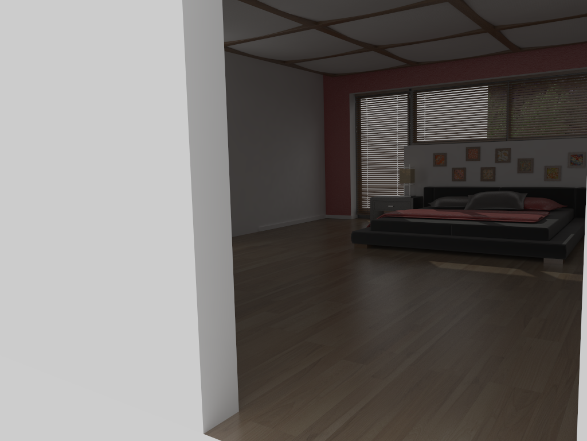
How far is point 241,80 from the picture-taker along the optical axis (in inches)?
274

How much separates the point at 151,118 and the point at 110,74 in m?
0.28

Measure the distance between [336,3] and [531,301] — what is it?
2.83m

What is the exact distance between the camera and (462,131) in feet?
25.1

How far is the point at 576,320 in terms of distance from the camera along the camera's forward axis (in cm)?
306

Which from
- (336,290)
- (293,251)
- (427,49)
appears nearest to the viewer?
(336,290)

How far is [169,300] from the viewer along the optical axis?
190 cm

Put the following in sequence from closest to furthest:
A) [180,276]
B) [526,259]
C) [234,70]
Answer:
[180,276], [526,259], [234,70]

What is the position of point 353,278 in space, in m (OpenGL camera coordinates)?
(0.51, -0.49, -4.29)

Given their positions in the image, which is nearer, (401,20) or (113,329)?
(113,329)

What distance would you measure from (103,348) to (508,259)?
3.97 meters

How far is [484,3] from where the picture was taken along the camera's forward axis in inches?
180

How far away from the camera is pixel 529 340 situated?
274 cm

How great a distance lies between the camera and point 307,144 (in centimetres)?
839

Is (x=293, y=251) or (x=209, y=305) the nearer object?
(x=209, y=305)

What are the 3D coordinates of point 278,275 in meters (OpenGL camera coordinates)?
(-0.13, -0.49, -4.47)

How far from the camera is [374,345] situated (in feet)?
8.96

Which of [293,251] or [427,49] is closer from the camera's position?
[293,251]

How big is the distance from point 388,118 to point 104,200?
6856 mm

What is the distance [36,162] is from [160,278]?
3.00ft

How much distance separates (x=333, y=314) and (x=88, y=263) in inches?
65.0

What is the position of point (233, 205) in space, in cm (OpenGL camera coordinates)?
(-82, 20, -693)

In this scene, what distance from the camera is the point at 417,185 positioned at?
7853 mm
